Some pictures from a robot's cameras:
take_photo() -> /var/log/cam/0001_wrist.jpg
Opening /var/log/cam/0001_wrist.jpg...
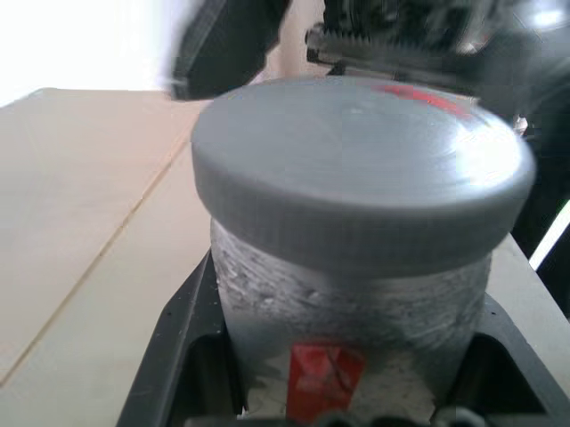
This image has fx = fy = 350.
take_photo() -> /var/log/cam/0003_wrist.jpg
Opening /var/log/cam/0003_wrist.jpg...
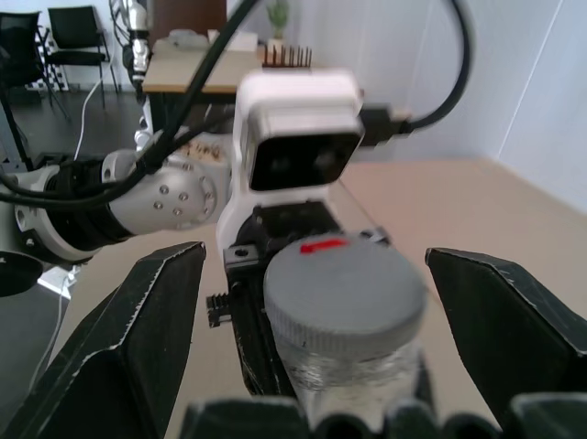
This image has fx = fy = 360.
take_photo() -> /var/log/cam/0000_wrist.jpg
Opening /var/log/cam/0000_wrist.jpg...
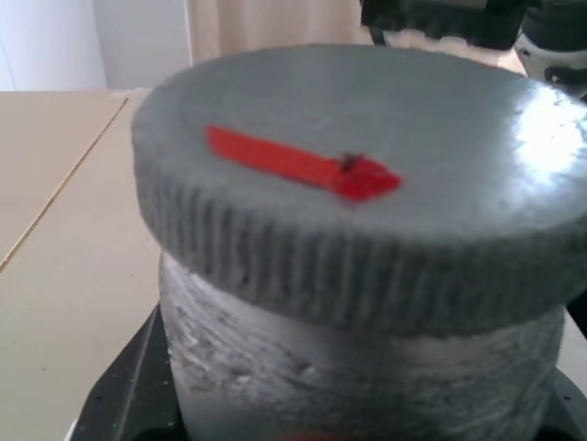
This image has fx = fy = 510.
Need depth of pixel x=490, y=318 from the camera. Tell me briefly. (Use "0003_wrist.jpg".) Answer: The camera is 0.076 m from pixel x=490, y=318.
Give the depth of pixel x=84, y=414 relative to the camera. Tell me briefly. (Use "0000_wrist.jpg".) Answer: Depth: 0.059 m.
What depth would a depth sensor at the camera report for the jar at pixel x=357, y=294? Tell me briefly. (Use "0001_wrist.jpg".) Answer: That's 0.055 m.
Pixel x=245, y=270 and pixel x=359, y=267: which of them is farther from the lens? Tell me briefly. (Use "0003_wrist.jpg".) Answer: My answer is pixel x=245, y=270.
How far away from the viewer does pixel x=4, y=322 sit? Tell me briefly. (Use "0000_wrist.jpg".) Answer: Approximately 0.308 m.
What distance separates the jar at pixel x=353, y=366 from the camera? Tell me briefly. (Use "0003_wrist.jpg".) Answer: About 0.091 m.
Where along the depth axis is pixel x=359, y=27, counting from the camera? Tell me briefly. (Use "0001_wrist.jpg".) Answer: It's 0.115 m away.
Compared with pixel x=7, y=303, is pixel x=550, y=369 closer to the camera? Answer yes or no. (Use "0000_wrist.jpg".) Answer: yes
